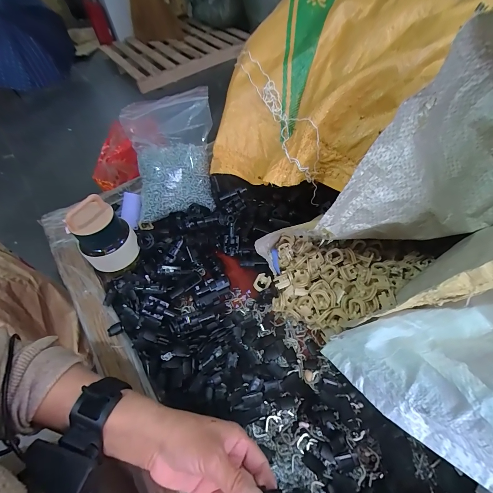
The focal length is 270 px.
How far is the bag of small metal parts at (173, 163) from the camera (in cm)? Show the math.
Edges: (163, 97), (186, 210)
True size ≈ 19.4 cm
Size in the image = √((186 − 163)² + (210 − 97)²) = 115 px
Distance from the camera = focal length × true size ÷ size in the image = 270 × 19.4 ÷ 115 = 45.5 cm
